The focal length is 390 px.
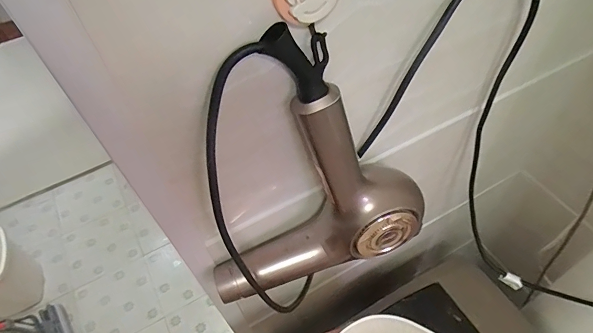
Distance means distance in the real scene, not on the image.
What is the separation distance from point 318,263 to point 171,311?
1.273m

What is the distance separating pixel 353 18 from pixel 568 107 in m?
0.502

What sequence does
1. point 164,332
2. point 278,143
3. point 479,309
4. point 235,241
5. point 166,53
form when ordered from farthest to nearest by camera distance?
point 164,332, point 479,309, point 235,241, point 278,143, point 166,53

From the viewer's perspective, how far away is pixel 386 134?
1.374 ft

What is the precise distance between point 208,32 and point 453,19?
8.20 inches

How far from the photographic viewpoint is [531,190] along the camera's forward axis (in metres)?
0.836

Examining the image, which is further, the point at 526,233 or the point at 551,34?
the point at 526,233

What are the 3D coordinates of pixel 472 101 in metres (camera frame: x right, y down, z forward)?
(0.211, -0.078, 0.464)

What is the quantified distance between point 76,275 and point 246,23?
1.716 metres

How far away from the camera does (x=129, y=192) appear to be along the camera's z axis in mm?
1847

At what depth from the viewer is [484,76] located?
43.3cm

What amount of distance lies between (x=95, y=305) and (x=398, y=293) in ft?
4.323

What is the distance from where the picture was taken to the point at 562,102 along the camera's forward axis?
590mm

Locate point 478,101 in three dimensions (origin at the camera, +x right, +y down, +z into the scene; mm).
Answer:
(221, -79, 470)

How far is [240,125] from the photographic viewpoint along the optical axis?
307mm

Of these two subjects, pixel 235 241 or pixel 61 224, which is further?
pixel 61 224

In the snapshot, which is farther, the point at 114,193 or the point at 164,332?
the point at 114,193

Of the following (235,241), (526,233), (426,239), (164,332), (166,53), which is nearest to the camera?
(166,53)

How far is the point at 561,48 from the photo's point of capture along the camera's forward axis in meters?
0.477

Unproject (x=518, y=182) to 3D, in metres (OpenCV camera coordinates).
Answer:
(0.477, 0.035, 0.830)

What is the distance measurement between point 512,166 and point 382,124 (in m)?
0.461

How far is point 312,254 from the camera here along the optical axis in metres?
0.419

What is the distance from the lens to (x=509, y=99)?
517mm
